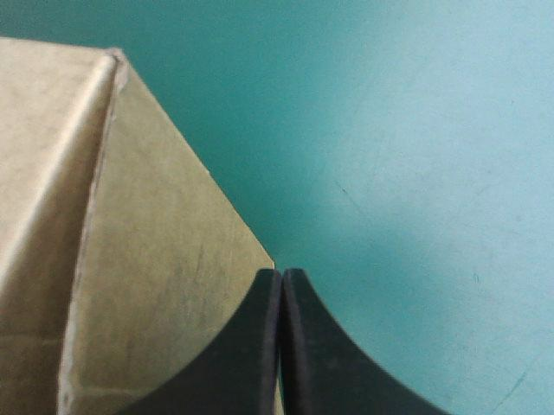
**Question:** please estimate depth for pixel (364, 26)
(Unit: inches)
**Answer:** 9.9 in.

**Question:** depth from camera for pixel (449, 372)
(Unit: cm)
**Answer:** 22.6 cm.

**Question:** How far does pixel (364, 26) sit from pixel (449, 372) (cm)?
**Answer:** 19.7 cm.

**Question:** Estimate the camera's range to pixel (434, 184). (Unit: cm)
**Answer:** 23.5 cm.

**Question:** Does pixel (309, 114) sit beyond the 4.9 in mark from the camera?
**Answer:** Yes.

